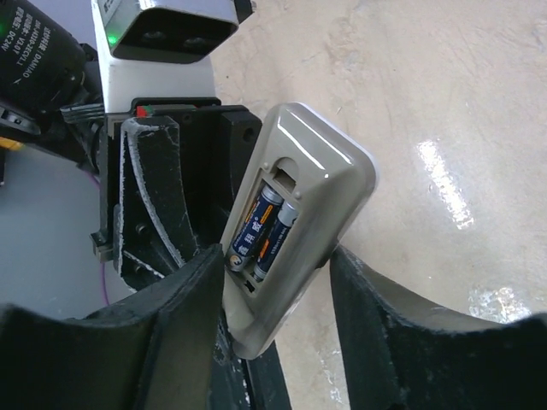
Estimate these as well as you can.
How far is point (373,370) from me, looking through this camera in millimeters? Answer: ~82 mm.
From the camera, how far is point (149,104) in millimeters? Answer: ~160 mm.
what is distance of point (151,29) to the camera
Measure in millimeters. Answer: ~124 mm.
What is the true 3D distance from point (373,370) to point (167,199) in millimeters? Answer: ~114 mm.
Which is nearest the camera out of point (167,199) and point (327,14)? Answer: Point (167,199).
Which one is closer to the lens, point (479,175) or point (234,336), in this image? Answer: Point (234,336).
